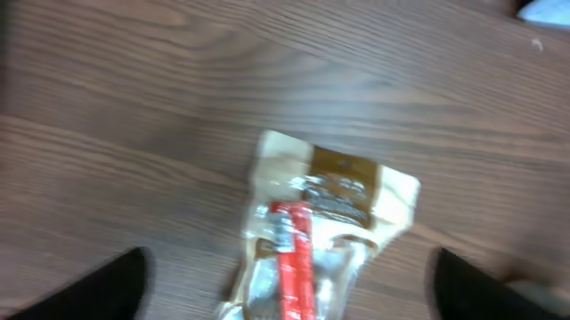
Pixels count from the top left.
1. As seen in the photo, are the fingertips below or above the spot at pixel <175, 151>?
below
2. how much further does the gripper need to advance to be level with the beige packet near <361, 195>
14.7cm
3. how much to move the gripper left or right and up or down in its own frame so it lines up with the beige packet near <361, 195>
6.7cm right, 6.8cm down
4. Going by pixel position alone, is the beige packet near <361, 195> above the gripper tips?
yes
